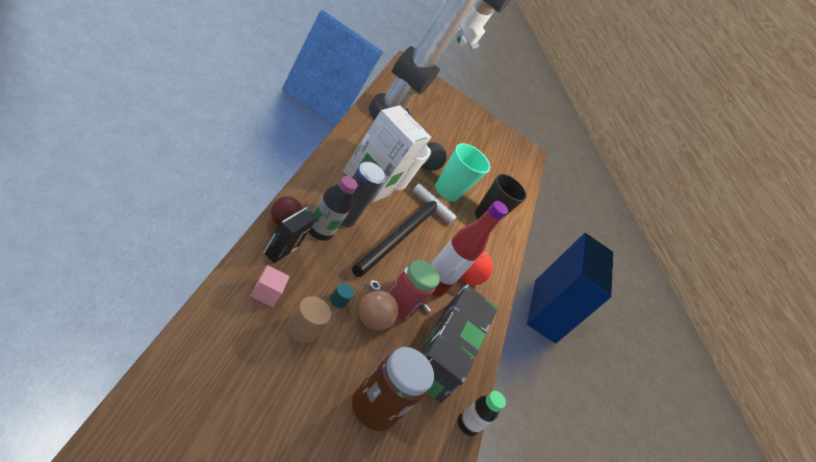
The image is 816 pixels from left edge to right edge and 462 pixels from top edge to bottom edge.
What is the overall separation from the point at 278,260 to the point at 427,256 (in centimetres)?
33.8

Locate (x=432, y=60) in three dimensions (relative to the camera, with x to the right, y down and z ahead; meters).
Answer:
(0.055, -0.382, 1.475)

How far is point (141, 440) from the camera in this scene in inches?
32.39

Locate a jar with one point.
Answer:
[414,287]

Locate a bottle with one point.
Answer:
(466, 248)

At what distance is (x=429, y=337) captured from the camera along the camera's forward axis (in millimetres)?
1178

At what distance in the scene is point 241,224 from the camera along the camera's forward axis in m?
2.239

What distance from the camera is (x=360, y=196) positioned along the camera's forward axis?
3.977 feet

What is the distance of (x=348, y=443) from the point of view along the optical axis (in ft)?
3.177

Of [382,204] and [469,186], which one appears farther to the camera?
[469,186]

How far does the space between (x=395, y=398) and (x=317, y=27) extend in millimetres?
2050

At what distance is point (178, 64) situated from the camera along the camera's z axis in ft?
8.622

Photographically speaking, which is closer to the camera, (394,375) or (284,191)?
(394,375)

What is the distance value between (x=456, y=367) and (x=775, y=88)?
289.8cm

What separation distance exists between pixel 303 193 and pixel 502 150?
0.715m

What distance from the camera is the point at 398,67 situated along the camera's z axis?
4.901 ft

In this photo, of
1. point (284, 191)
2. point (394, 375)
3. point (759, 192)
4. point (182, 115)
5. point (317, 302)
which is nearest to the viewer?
point (394, 375)

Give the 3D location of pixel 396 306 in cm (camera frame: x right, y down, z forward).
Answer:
(-1.9, 12.8, 111.8)

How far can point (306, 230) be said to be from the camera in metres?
1.129
